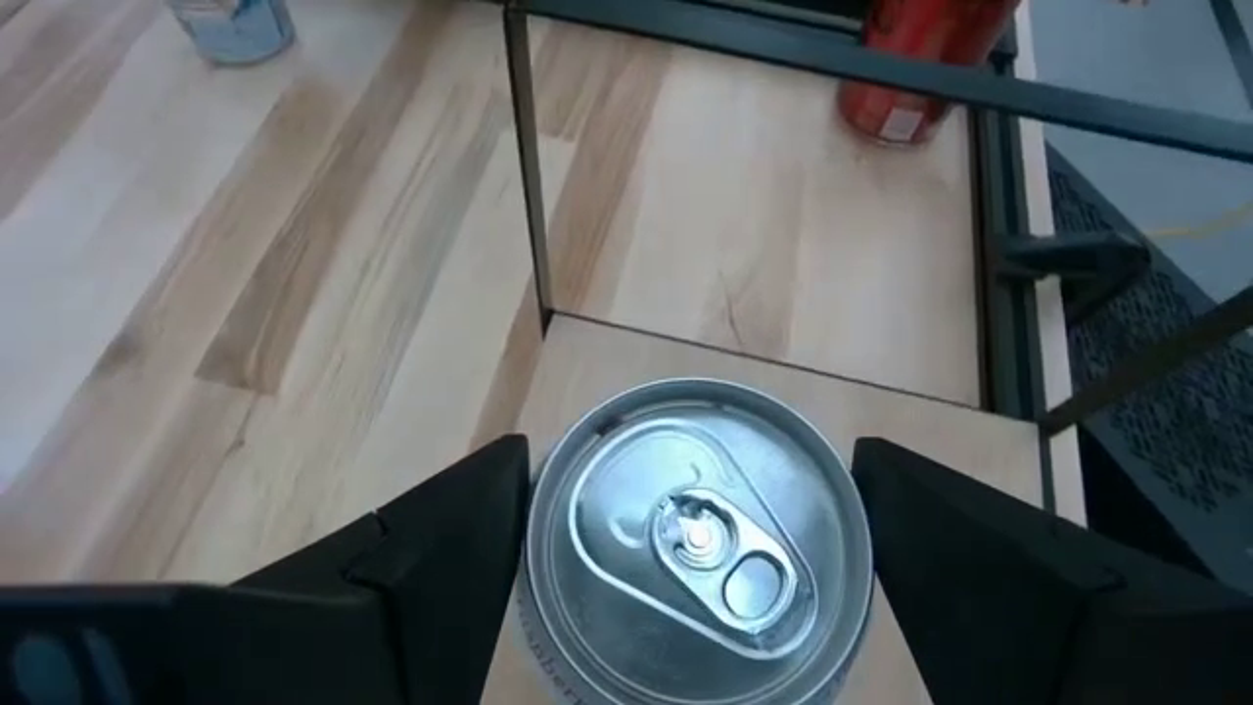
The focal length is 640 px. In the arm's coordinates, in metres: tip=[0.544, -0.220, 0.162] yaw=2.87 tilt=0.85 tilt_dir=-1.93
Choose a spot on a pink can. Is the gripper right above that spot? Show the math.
Pink can: pixel (690, 545)
Going straight down, the gripper lands at: (695, 463)
Error right in the picture ~ -0.001 m
Error up in the picture ~ -0.014 m
Picture right, in the arm's axes = (cos(yaw), sin(yaw)) = (cos(2.87), sin(2.87)) = (-0.963, 0.268)
Picture up, in the arm's axes = (-sin(yaw), cos(yaw)) = (-0.268, -0.963)
Move = error right * picture right + error up * picture up = -0.001 * (-0.963, 0.268) + (-0.014) * (-0.268, -0.963) = (0.005, 0.013) m
Goal = tip + move = (0.544, -0.220) + (0.005, 0.013) = (0.549, -0.207) m
Distance to move = sqrt(0.005**2 + 0.013**2) = 0.014 m
Lined up (within 0.02 m)? 0.014 < 0.02, so yes
